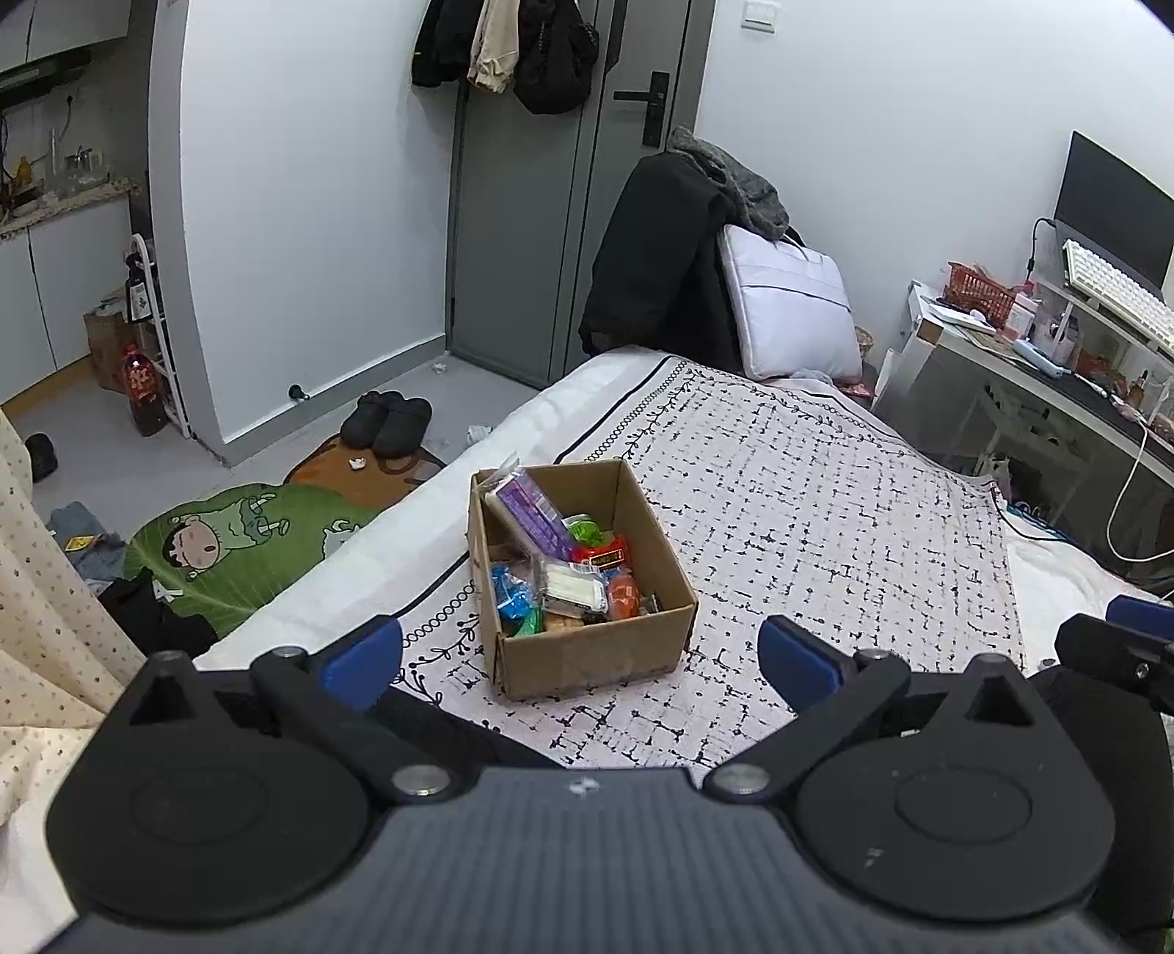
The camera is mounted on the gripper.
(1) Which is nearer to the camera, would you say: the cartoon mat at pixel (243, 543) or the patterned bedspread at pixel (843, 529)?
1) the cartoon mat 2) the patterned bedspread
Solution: 2
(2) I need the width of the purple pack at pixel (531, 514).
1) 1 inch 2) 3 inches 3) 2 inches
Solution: 3
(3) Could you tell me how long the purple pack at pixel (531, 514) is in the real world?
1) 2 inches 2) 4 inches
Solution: 2
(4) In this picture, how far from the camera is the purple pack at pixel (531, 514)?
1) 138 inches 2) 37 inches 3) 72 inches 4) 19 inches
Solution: 4
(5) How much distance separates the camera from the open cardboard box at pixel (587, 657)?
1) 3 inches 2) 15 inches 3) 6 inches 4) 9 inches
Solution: 2
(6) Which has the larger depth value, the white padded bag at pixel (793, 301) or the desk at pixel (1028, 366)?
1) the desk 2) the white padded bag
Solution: 2
